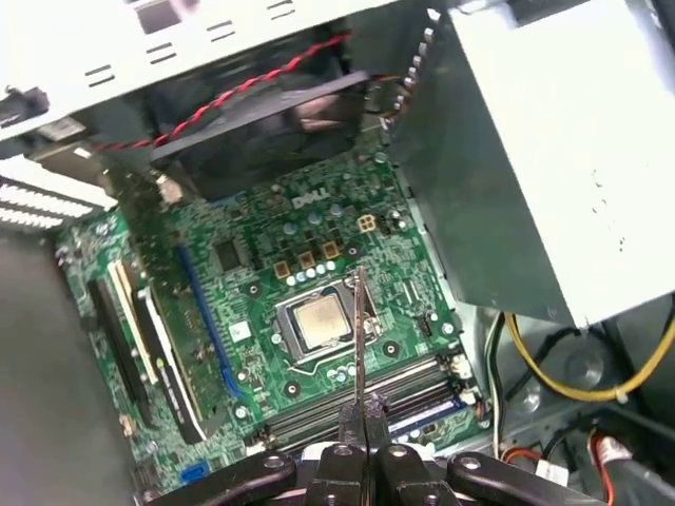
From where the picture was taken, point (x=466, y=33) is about 162 millimetres away.
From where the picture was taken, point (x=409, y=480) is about 98 millimetres away.
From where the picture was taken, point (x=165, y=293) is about 236 millimetres away.
